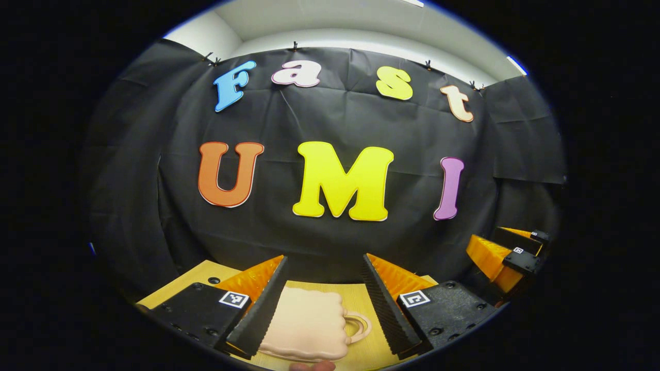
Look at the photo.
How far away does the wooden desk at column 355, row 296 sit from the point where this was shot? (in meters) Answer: about 0.488 metres
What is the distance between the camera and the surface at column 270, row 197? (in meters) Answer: about 0.554 metres
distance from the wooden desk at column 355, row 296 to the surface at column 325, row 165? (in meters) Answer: about 0.574 metres
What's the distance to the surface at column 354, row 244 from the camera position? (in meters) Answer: about 0.551 metres
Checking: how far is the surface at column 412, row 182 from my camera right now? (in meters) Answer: about 0.555 metres
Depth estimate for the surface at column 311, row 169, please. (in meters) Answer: about 0.554 metres
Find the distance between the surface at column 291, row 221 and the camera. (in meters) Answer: about 0.552 metres
